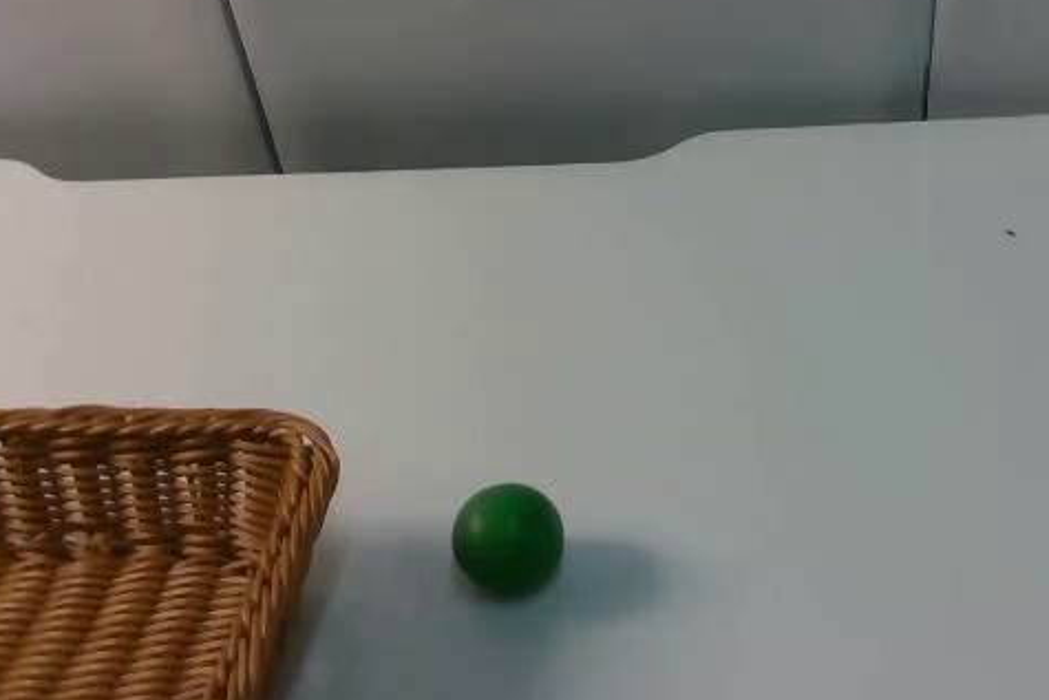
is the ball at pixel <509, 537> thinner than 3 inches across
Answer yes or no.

yes

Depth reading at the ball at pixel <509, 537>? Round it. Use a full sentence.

The ball at pixel <509, 537> is at a depth of 20 inches.

